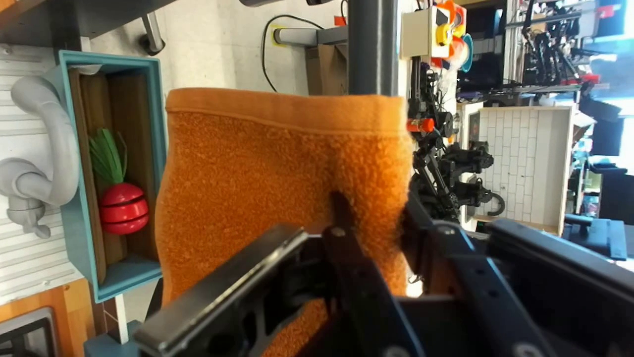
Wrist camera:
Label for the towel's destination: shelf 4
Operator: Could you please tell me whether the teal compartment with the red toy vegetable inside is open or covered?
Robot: Open
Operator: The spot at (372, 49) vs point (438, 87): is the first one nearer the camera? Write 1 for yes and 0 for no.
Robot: 1
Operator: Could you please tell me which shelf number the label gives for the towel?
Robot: The label gives shelf 4 for the towel.
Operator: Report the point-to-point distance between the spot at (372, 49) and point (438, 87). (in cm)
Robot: 102.8
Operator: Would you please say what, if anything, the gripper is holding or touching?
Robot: The gripper is holding an orange cloth.
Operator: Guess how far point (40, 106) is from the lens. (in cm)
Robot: 31.6
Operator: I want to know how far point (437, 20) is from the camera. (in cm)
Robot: 96.7
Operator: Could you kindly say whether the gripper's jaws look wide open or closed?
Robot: Closed, or nearly so
